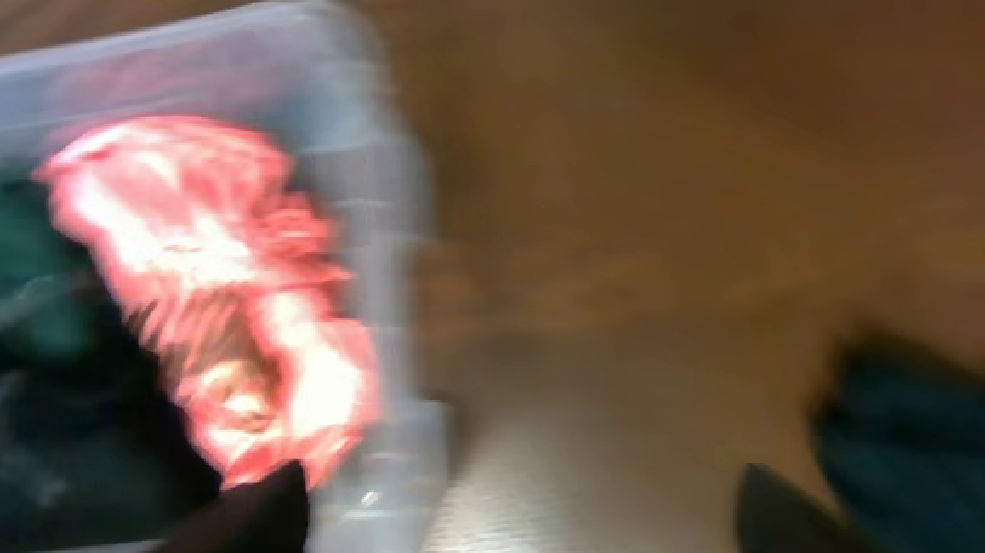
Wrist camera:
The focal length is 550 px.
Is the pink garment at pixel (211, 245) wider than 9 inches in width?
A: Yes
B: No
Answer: B
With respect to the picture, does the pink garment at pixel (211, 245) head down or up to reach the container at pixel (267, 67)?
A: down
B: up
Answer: B
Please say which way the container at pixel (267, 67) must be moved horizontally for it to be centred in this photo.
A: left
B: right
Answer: B
